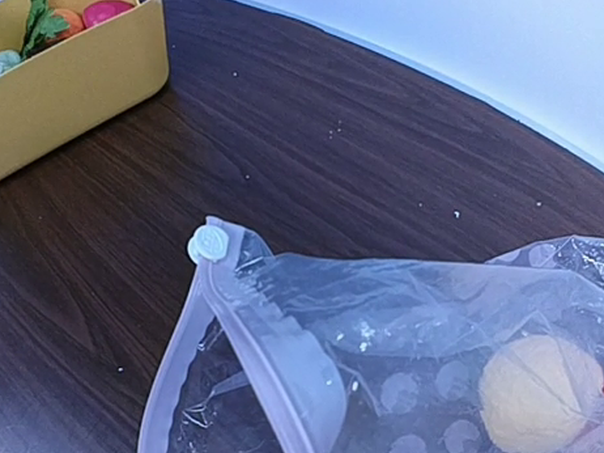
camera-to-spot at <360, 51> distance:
19.3 in.
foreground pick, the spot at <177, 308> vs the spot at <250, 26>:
The spot at <177, 308>.
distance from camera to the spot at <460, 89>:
18.5 in.
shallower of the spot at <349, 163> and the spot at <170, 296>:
The spot at <170, 296>.
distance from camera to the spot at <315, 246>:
13.5 in.
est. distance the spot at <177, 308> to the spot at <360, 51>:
14.0 in.
